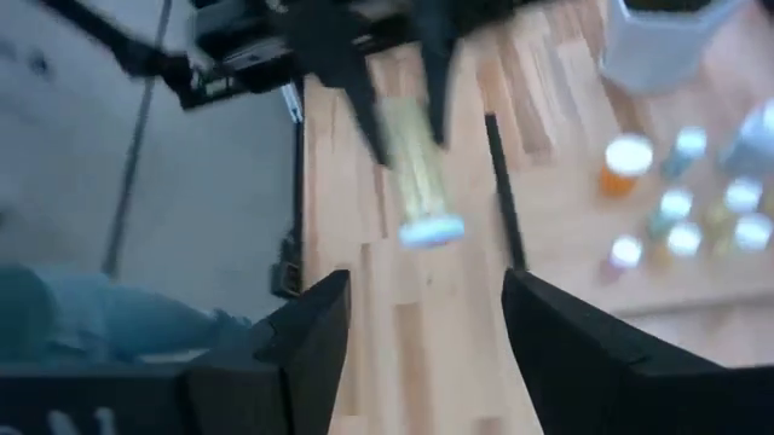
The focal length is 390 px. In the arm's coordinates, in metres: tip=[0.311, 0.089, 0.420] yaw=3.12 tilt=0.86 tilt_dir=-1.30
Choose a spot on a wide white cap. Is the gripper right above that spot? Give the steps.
Wide white cap: pixel (428, 231)
Going straight down, the gripper lands at: (512, 381)
Offset right in the picture ≈ -0.007 m
Offset up in the picture ≈ 0.032 m
Picture right, in the arm's axes = (cos(yaw), sin(yaw)) = (cos(3.12), sin(3.12)) = (-1.000, 0.022)
Picture up, in the arm's axes = (-sin(yaw), cos(yaw)) = (-0.022, -1.000)
Move = offset right × picture right + offset up × picture up = -0.007 × (-1.000, 0.022) + 0.032 × (-0.022, -1.000) = (0.006, -0.032) m
New position = tip + move = (0.311, 0.089) + (0.006, -0.032) = (0.317, 0.057) m
Distance to move = √(0.006² + (-0.032)²) = 0.033 m
Lined up (within 0.02 m)? 0.033 ≥ 0.02, so no
